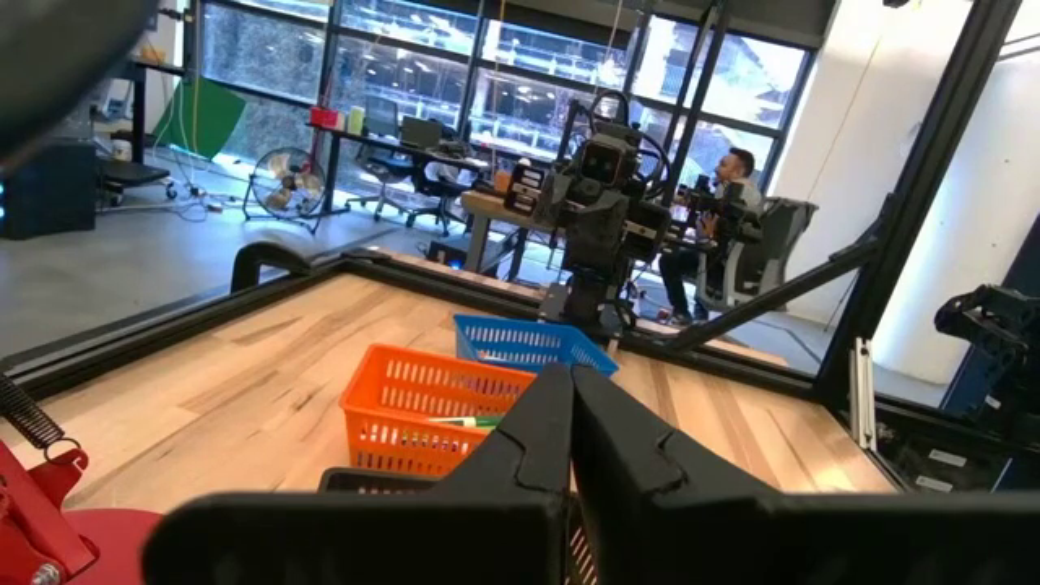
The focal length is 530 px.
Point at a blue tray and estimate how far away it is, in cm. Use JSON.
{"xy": [514, 343], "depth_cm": 60.0}
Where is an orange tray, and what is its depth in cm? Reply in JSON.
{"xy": [410, 387], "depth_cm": 45.9}
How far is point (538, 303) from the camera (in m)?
0.832
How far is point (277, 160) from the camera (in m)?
4.230
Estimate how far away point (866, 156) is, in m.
3.503
